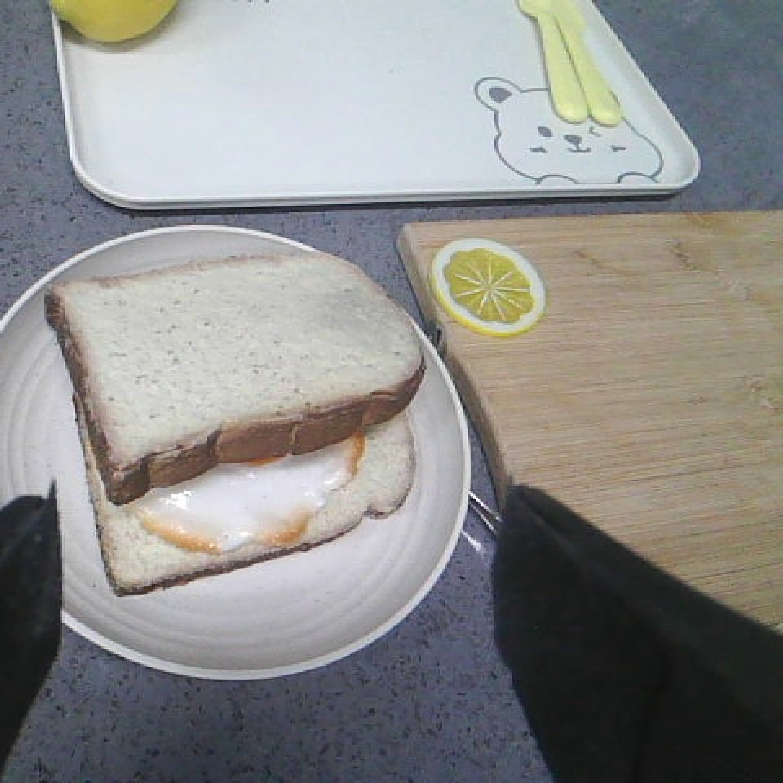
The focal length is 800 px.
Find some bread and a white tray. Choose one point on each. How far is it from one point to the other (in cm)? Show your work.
Bread: pixel (221, 359), depth ~ 30.3 cm
White tray: pixel (250, 101), depth ~ 46.3 cm
Difference across the image ~ 14.8 cm
Depth difference = 46.3 - 30.3 = 16.0 cm
Total distance = sqrt(difference across the image**2 + depth difference**2) = sqrt(14.8**2 + 16.0**2) = 21.8 cm
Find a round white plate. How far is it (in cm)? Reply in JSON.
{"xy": [283, 615], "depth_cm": 29.6}
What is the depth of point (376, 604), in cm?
29.5
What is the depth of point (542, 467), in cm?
34.5
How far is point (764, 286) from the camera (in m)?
0.435
